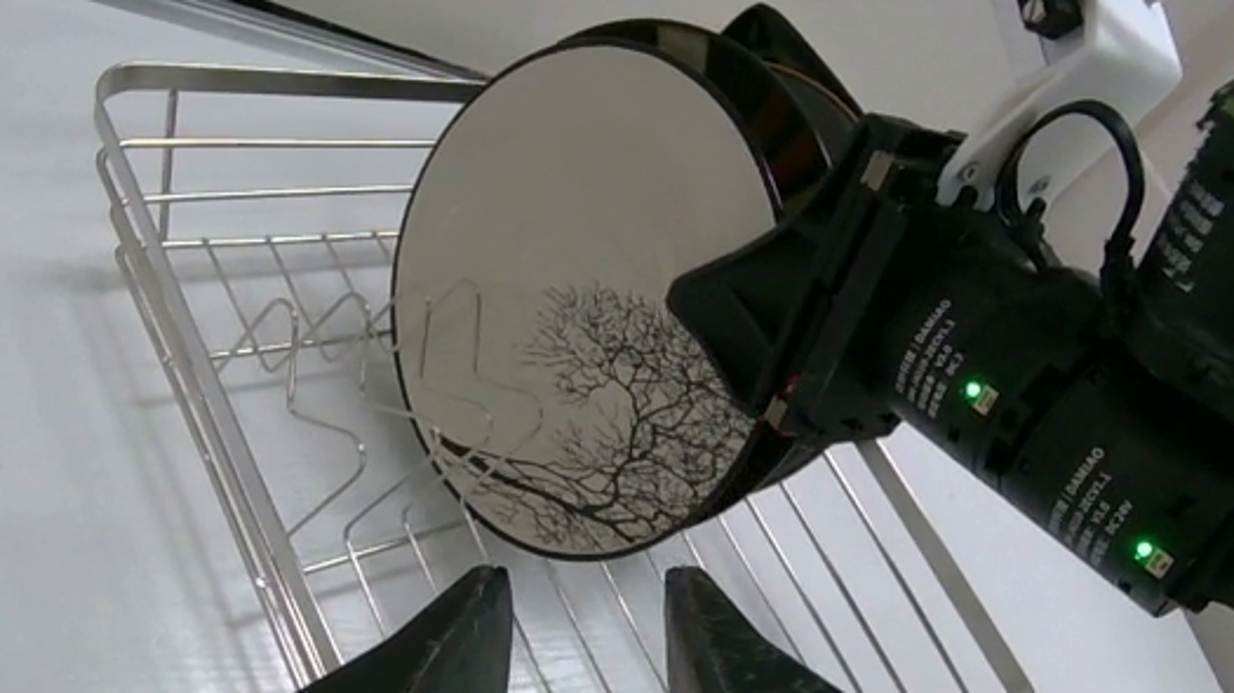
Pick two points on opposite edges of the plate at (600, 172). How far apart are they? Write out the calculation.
Actual span ≈ 21.2 cm
Edge pixels: (557, 555), (602, 40)
Apparent span = √((602 − 557)² + (555 − 40)²) = 517 px
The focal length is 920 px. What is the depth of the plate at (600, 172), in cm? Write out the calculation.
Depth = focal length × actual span / apparent span = 920 × 21.2 / 517 = 37.7 cm
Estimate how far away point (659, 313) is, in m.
0.364
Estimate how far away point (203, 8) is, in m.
0.532
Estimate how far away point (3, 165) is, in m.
0.418
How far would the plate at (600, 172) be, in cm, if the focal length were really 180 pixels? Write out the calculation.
Depth = focal length × actual span / apparent span = 180 × 21.2 / 517 = 7.4 cm
